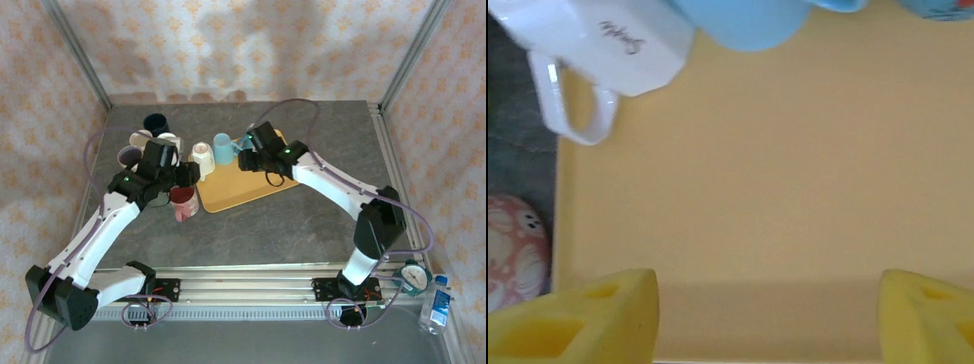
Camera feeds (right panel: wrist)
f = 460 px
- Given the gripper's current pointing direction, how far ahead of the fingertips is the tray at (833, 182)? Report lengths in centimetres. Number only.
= 15.0
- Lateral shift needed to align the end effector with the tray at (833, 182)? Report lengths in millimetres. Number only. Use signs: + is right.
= 37
